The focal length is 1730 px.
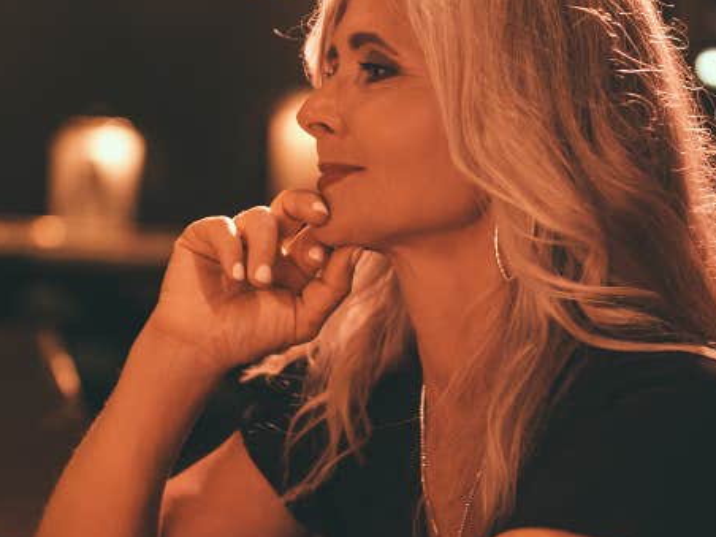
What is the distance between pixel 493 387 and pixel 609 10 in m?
0.39

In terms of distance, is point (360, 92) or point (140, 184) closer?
point (360, 92)

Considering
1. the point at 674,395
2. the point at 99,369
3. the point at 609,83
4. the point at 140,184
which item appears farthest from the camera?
the point at 140,184

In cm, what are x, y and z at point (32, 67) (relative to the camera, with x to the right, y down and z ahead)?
(-167, -103, 907)

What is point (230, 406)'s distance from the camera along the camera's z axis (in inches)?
139

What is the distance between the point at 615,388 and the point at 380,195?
13.5 inches

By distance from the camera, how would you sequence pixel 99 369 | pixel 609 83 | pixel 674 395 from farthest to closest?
pixel 99 369 → pixel 609 83 → pixel 674 395

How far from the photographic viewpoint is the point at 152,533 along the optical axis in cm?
162

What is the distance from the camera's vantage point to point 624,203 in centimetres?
164

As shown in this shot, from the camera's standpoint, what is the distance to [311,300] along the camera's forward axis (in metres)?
1.76

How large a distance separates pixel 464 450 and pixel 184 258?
35cm

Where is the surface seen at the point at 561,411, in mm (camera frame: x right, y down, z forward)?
(175, 122, 1482)

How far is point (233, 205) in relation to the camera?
928 cm

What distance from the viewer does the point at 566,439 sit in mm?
1405

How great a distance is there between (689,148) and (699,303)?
168 millimetres

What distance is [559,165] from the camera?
1.62 m

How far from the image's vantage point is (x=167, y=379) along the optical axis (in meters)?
1.67

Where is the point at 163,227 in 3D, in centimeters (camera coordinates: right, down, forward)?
(-102, -21, 923)

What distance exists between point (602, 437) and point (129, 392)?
52 cm

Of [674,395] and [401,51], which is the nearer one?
[674,395]

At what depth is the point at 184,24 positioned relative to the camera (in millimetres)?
9198

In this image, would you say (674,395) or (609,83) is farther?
(609,83)

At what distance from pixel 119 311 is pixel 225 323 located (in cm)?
659
